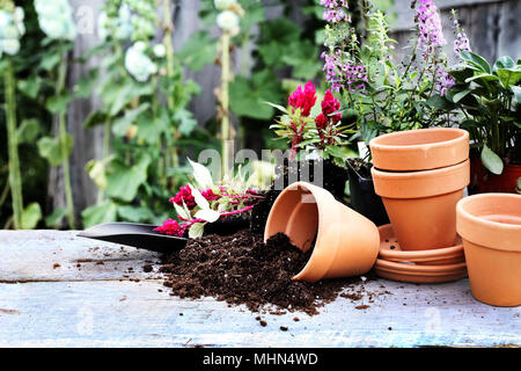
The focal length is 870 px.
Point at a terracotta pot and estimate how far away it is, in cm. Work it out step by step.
Pixel: (327, 230)
Opposite edges: (277, 198), (372, 266)
Size in the image = sqrt((372 - 277)**2 + (266 - 198)**2) = 117 px
Actual size ~ 12.8 cm
Distance from the camera = focal length * actual size / size in the image = 870 * 12.8 / 117 = 95.2 cm
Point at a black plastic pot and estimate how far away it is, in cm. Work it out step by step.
Pixel: (366, 197)
Opposite edges: (346, 161), (381, 224)
Size in the image = sqrt((381 - 346)**2 + (224 - 161)**2) = 72 px
Actual size ~ 8.5 cm
Distance from the camera = focal length * actual size / size in the image = 870 * 8.5 / 72 = 102.7 cm
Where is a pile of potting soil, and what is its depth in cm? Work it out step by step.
Pixel: (247, 274)
Opposite edges: (163, 260), (360, 295)
Size in the image = sqrt((360 - 163)**2 + (295 - 260)**2) = 200 px
Actual size ~ 22.1 cm
Distance from the camera = focal length * actual size / size in the image = 870 * 22.1 / 200 = 96.1 cm
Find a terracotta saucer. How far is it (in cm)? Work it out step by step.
Pixel: (420, 276)
Opposite edges: (376, 274), (466, 276)
Size in the image = sqrt((466 - 376)**2 + (276 - 274)**2) = 90 px
Actual size ~ 9.8 cm
Distance from the camera = focal length * actual size / size in the image = 870 * 9.8 / 90 = 94.7 cm
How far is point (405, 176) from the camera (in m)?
0.925
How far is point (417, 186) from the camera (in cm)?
92.8
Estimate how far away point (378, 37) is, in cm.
102.6
